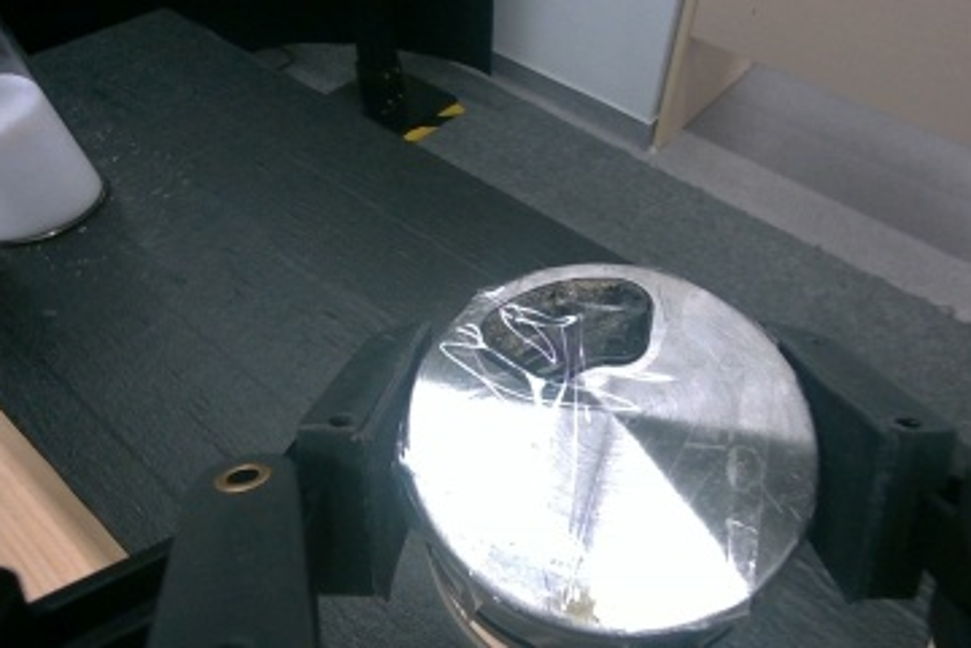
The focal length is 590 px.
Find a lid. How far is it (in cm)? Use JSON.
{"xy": [605, 446], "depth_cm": 8.1}
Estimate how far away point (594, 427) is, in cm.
8.3
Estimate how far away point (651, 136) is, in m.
1.83
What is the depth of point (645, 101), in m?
1.79
